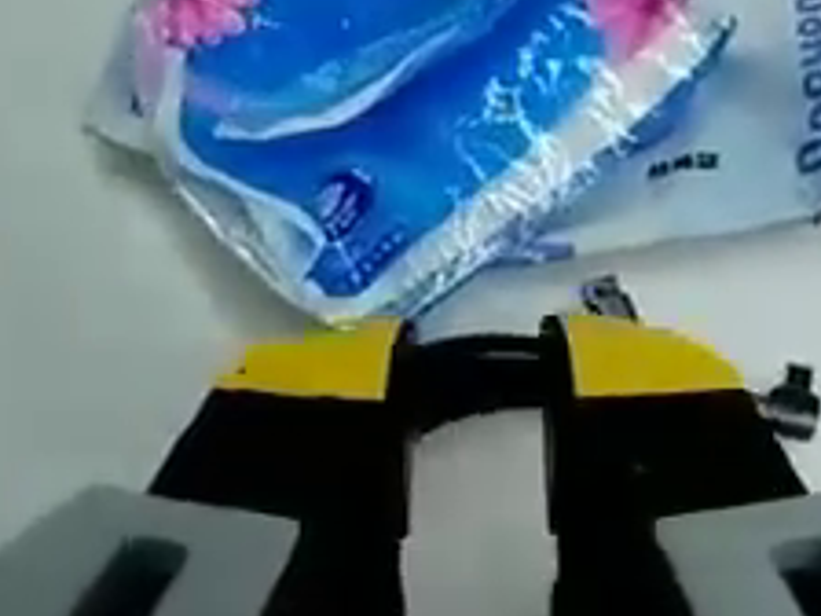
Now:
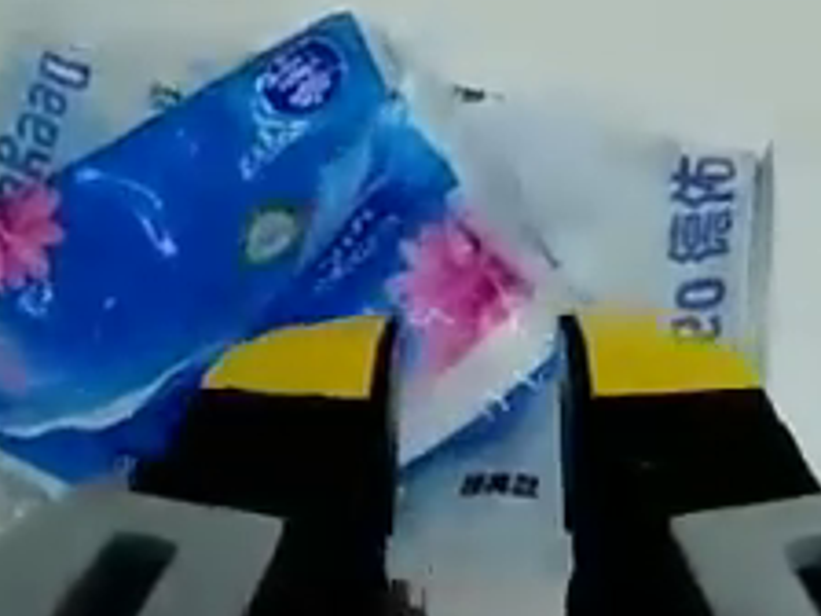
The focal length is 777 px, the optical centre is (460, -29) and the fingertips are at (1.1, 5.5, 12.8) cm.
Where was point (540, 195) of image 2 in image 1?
out of view
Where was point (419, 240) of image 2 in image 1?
out of view
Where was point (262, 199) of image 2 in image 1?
out of view
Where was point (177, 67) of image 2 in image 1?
out of view
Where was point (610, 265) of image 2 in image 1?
out of view
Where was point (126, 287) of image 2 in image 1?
[342, 12]
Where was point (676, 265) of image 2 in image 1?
out of view
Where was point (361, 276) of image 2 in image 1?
out of view
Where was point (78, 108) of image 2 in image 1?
out of view
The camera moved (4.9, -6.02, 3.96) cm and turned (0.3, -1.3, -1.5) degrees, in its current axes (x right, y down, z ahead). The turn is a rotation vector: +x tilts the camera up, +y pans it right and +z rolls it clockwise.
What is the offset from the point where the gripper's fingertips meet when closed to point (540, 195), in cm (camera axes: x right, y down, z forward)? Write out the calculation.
Match in image 1: out of view, so can't triangulate
Estimated depth: about 18.2 cm
Right of the camera: about 1.9 cm
Down from the camera: about 5.4 cm
From the fingertips = (right, down, depth) - fingertips = (1.9, 5.4, 18.2) - (1.1, 5.5, 12.8) = (0.8, -0.1, 5.4) cm
Would the fingertips close on that exact spot? no
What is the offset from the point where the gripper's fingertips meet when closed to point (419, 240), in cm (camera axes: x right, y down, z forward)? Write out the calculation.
Match in image 1: out of view, so can't triangulate
Estimated depth: about 16.4 cm
Right of the camera: about -0.9 cm
Down from the camera: about 5.9 cm
From the fingertips = (right, down, depth) - fingertips = (-0.9, 5.9, 16.4) - (1.1, 5.5, 12.8) = (-2.0, 0.4, 3.6) cm
Would the fingertips close on that exact spot? no
